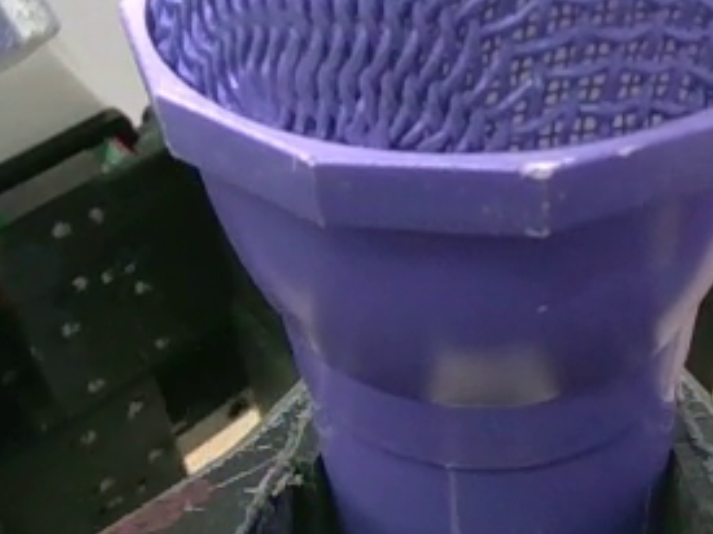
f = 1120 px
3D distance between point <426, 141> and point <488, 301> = 12 mm
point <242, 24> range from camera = 71 mm
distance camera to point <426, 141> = 68 mm
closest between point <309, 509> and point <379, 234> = point <379, 234>
